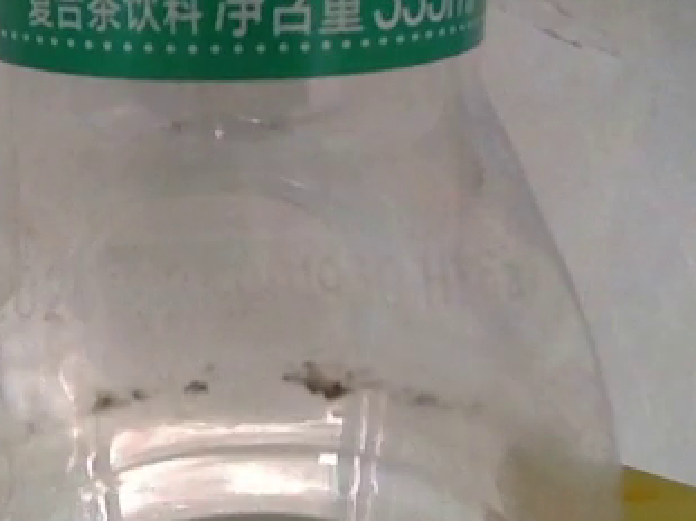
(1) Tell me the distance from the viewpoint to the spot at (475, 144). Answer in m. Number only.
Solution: 0.166
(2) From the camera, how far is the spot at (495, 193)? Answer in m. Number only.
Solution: 0.170
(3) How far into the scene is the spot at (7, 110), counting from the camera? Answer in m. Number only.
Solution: 0.142
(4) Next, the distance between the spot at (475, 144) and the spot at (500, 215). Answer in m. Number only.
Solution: 0.016
